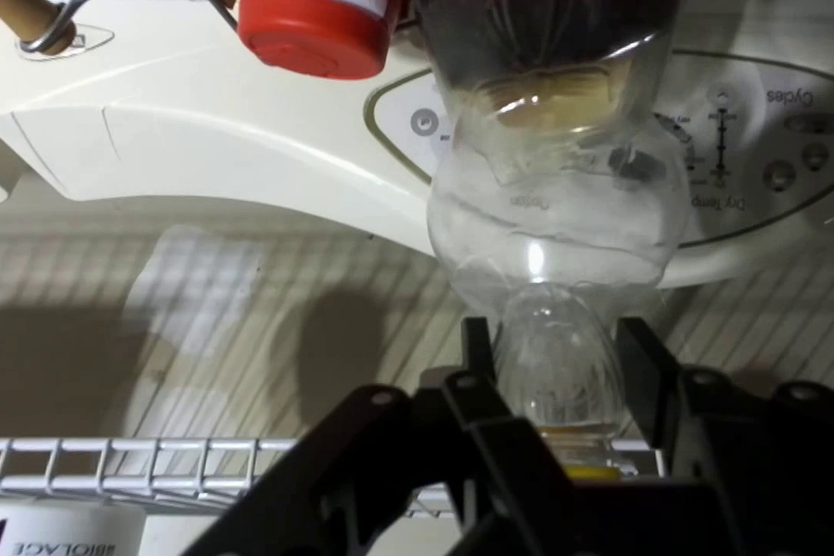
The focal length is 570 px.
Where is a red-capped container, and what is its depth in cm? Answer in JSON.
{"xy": [317, 37], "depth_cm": 23.1}
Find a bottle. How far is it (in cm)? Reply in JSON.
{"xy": [558, 211], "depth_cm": 18.0}
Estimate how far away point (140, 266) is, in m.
0.70
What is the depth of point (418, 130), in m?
0.38
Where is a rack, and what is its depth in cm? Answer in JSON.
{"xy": [174, 476], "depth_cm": 28.3}
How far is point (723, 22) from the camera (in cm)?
37.8
